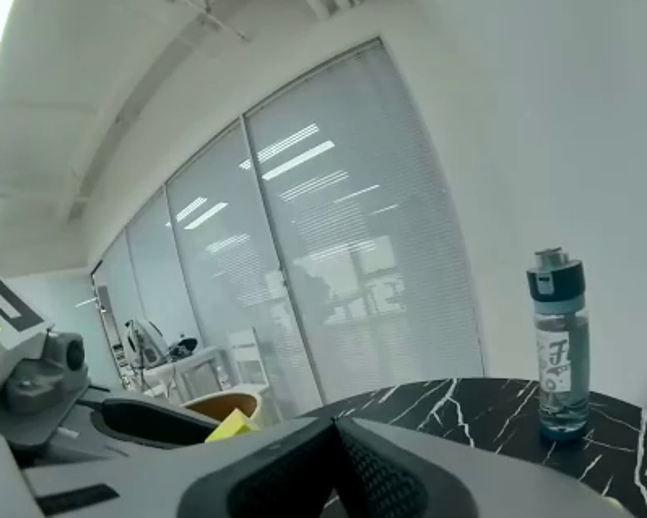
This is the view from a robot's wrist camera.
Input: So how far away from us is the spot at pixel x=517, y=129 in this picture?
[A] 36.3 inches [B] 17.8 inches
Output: [A] 36.3 inches
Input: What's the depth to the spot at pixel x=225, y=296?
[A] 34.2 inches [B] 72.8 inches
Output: [B] 72.8 inches
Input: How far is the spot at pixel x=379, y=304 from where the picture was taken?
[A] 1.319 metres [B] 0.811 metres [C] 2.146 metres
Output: [A] 1.319 metres
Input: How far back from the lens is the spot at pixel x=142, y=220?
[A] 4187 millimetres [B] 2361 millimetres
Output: [B] 2361 millimetres
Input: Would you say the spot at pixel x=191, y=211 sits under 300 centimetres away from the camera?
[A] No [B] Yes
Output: [B] Yes
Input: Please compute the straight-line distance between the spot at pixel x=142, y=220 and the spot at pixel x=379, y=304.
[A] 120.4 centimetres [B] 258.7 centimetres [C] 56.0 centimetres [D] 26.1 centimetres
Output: [B] 258.7 centimetres
